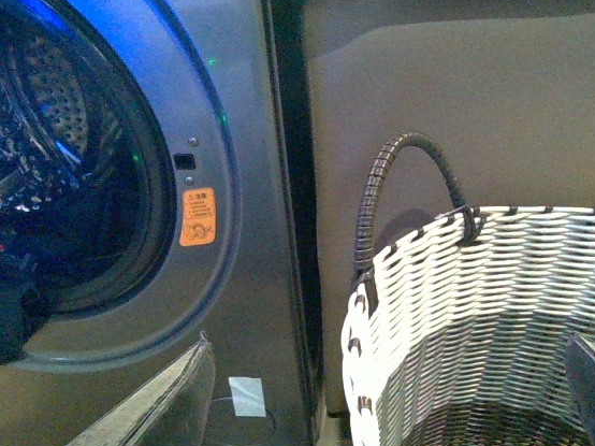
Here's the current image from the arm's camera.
distance from camera to the washing machine at [148, 230]? No need to be exact.
The depth is 45 centimeters.

Forward gap along the approach axis between gripper tips and the basket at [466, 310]? No need to be exact.
26 centimeters or so.

Left of the end effector or right of it, where's the basket?
Pretty sure it's right.

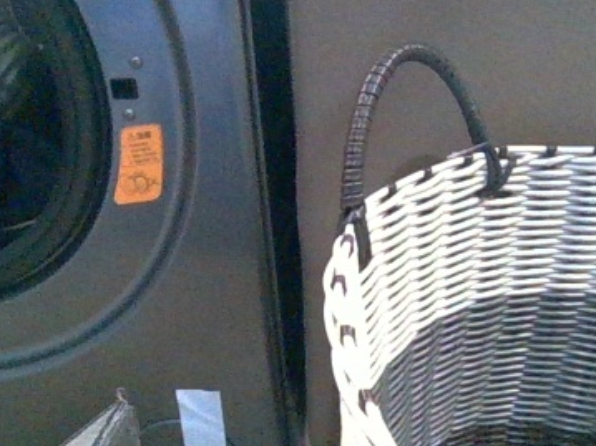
distance from camera to the washing machine at [145, 282]? No need to be exact.
The depth is 50 centimeters.

Forward gap along the approach axis between gripper tips and the woven basket at [532, 305]? No need to be exact.
28 centimeters or so.

Left of the end effector or right of it, where's the washing machine at [145, 282]?
Pretty sure it's left.

